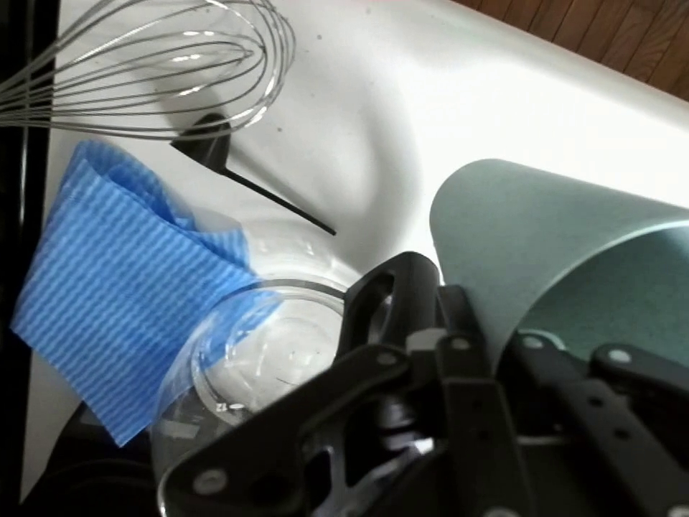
which one closer to camera, point column 553, row 71 or point column 59, row 289?
That would be point column 553, row 71.
Is point column 289, row 408 more than 20 centimetres from where the picture was taken?
No
How far off is point column 217, row 31 from whoever took this picture?
It's 30.6 centimetres away.
I'd like the distance from the camera to point column 387, row 159.
I'd estimate 33.2 centimetres.
What's the distance to point column 611, row 138 from the camera position?
Its depth is about 30.9 centimetres.
